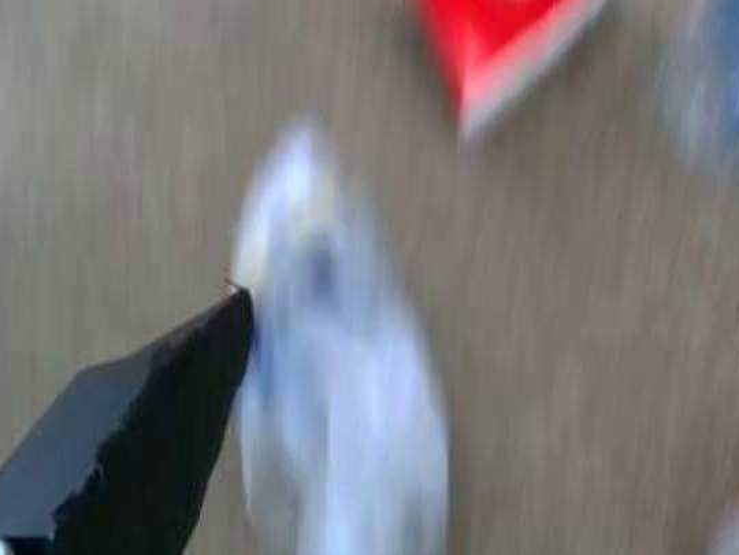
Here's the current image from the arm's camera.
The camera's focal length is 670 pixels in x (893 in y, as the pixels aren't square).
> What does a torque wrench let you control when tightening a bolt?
How much turning force is applied
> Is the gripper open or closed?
It's hard to tell, because only one dark finger is clearly in view.
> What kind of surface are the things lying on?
A plain brownish-grey surface
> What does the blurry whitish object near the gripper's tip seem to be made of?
Thin plastic, perhaps clear or whitish
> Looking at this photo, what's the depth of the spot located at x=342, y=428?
0.221 metres.
